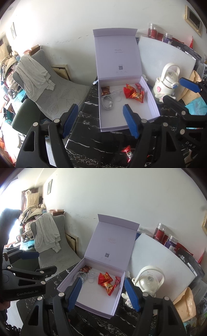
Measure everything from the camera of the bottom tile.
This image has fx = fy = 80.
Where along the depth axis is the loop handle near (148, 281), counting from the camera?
20.7 centimetres

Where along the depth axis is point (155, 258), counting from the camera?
26.9 centimetres

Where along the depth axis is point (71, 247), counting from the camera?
104.5 centimetres

